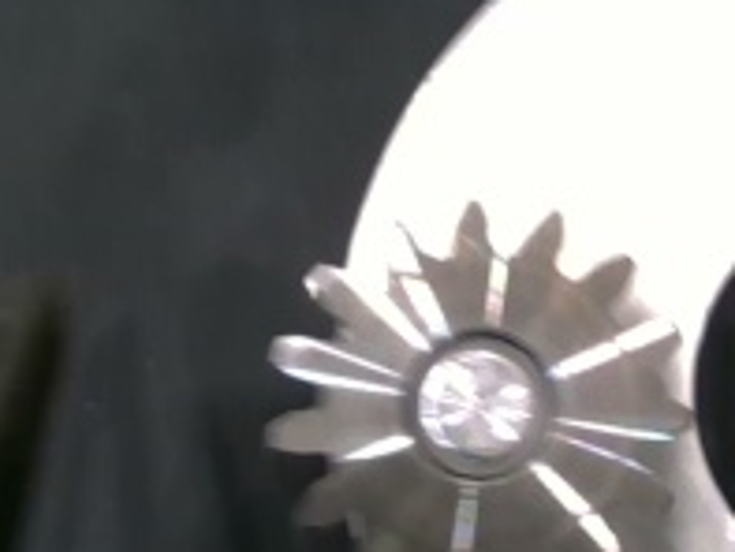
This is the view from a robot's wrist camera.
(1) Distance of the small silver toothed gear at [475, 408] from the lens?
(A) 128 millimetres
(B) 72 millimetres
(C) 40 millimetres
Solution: (A)
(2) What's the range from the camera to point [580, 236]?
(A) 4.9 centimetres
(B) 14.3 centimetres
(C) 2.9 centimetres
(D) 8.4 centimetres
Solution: (B)
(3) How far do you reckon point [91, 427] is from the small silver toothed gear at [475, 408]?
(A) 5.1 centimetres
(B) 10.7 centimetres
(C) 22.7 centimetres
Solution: (A)
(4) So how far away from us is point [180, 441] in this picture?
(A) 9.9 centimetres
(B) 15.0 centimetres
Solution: (B)
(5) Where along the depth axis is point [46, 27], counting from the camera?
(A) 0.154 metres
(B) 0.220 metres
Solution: (A)
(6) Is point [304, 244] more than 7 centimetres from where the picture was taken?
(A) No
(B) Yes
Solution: (B)
